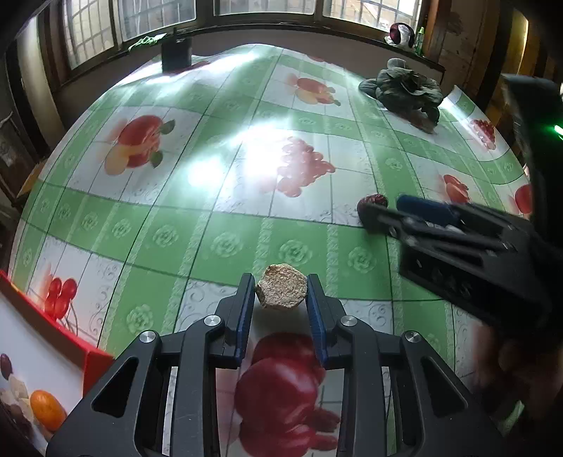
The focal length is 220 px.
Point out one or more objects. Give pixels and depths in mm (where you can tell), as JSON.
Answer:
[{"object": "red-rimmed white tray", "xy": [53, 318]}, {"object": "black pot", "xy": [176, 56], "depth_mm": 255}, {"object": "green tablecloth", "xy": [218, 243], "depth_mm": 154}, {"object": "date", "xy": [374, 201]}]

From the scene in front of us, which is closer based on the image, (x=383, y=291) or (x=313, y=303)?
(x=313, y=303)

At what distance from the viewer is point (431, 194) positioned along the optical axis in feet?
0.644

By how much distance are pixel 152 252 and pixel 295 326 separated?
11.7 centimetres

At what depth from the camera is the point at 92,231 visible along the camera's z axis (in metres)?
0.151

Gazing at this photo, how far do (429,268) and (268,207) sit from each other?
0.415 feet

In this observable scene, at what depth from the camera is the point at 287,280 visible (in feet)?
0.371

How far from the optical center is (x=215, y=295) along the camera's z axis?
132 mm

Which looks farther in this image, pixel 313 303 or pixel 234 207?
pixel 234 207

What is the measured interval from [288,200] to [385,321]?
4.72 inches

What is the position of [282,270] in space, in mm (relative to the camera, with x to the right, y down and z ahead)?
(2, 22, 116)

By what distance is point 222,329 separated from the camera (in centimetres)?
7.6

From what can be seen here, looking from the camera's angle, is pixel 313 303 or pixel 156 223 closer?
pixel 313 303

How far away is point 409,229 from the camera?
4.05 inches

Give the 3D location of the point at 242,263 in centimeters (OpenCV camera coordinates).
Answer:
(-2.5, 2.3, 14.5)

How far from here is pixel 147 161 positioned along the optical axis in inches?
7.60

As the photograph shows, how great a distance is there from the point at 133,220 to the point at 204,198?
0.070m

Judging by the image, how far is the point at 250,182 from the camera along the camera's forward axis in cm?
18.8
